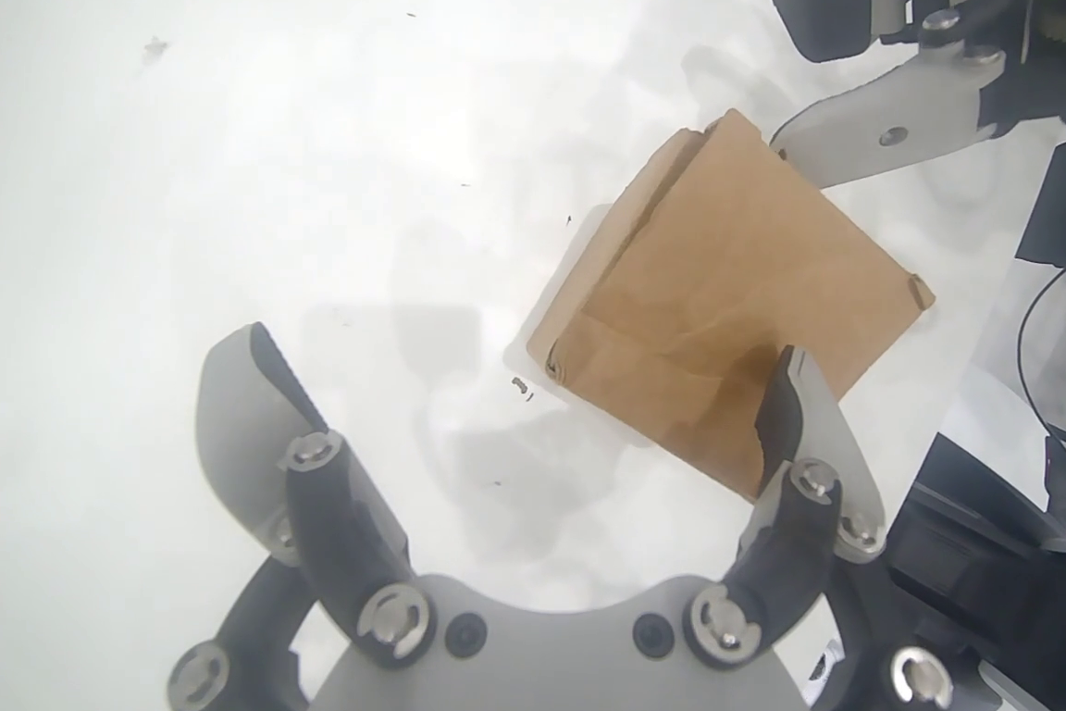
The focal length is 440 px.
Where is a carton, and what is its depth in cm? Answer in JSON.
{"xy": [733, 277], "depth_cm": 12.1}
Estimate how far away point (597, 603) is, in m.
0.203
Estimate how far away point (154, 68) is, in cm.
17.3
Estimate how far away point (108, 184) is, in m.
0.172
